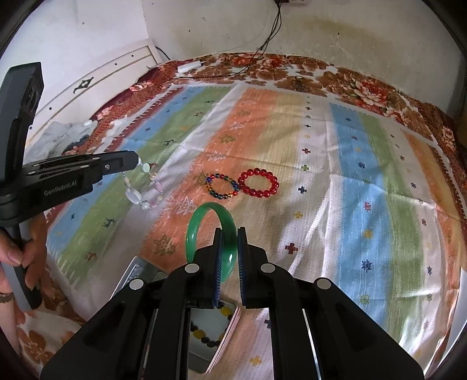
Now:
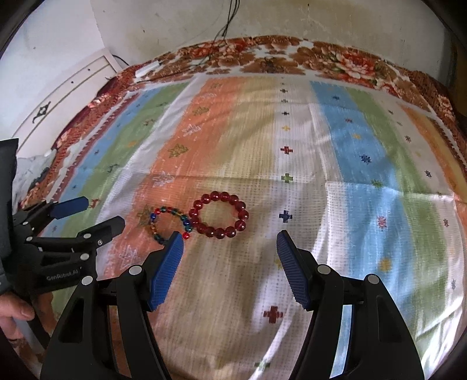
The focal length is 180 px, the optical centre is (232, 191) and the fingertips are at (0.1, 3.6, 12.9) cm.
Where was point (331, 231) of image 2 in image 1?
[331, 203]
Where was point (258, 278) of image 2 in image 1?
[282, 223]
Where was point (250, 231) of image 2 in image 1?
[279, 195]
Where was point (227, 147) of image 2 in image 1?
[265, 142]
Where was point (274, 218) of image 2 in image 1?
[295, 190]
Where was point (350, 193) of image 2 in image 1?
[346, 183]
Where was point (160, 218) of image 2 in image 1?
[214, 181]
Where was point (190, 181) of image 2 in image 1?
[238, 160]
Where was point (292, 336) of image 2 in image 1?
[303, 265]
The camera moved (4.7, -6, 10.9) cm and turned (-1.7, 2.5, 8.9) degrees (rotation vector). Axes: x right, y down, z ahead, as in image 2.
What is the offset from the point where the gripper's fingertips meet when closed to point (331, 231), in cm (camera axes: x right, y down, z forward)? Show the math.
Same point in image 1: (331, 203)
Lens distortion: too large to triangulate
Estimated depth ≈ 18.7 cm
Right of the camera ≈ 11.7 cm
Down from the camera ≈ 4.7 cm
From the fingertips = (right, down, depth) - fingertips = (11.7, 4.7, 18.7) - (0.1, 3.6, 12.9) = (11.6, 1.1, 5.8) cm
Between the fingers? no
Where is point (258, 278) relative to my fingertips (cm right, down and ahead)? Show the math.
Same point in image 1: (282, 223)
Lens distortion: too large to triangulate
Estimated depth ≈ 17.4 cm
Right of the camera ≈ 2.7 cm
Down from the camera ≈ 9.2 cm
From the fingertips = (right, down, depth) - fingertips = (2.7, 9.2, 17.4) - (0.1, 3.6, 12.9) = (2.6, 5.6, 4.5) cm
Between the fingers? no
